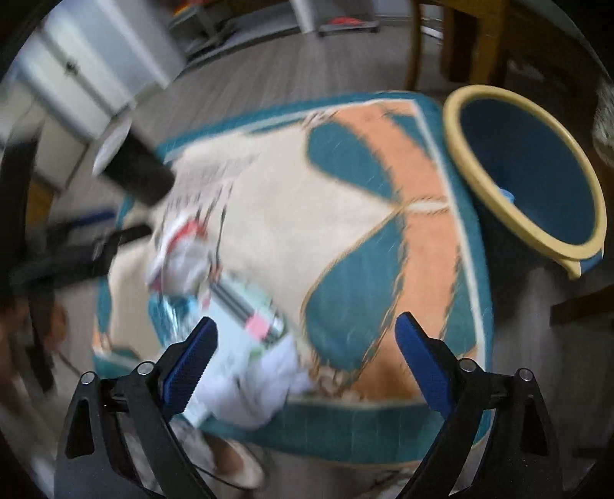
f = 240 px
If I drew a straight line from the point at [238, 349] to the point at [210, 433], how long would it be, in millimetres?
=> Just about 109 millimetres.
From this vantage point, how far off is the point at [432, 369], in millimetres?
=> 72 millimetres or so.
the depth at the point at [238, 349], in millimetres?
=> 170 millimetres, roughly.
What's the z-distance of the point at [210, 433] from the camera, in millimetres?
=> 168 millimetres, roughly.
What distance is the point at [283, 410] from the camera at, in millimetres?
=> The point at [283, 410] sits about 163 millimetres away.
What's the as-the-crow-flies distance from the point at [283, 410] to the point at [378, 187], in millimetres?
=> About 218 millimetres apart.
